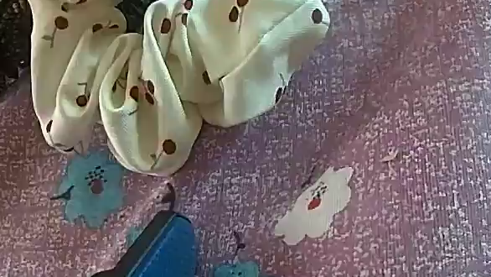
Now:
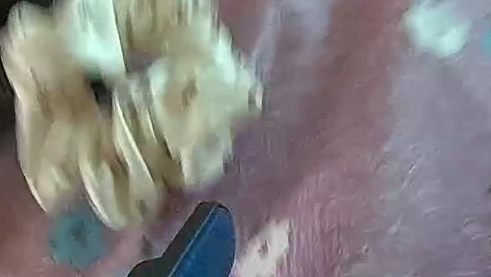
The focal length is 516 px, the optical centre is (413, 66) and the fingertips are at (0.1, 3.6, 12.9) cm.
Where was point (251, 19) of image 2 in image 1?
out of view
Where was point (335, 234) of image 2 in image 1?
[416, 187]
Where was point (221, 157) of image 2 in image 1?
[274, 86]
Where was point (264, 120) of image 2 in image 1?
[329, 49]
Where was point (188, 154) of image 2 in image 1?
[233, 83]
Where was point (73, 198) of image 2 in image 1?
[90, 139]
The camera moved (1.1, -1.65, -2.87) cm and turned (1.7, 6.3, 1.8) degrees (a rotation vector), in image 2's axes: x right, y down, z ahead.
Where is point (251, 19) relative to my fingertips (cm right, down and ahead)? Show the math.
In image 1: out of view, so can't triangulate
Depth ≈ 19.6 cm
Right of the camera ≈ -6.4 cm
Down from the camera ≈ -1.9 cm
From the fingertips = (right, down, depth) - fingertips = (-6.4, -1.9, 19.6) - (0.1, 3.6, 12.9) = (-6.5, -5.5, 6.7) cm
Would closing now pinch that exact spot? no
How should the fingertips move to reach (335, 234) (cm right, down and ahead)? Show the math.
In image 1: (416, 187)
Lens distortion: too large to triangulate
Depth ≈ 14.3 cm
Right of the camera ≈ -2.3 cm
Down from the camera ≈ 4.9 cm
From the fingertips = (right, down, depth) - fingertips = (-2.3, 4.9, 14.3) - (0.1, 3.6, 12.9) = (-2.4, 1.3, 1.4) cm
Would closing now pinch that exact spot? maybe
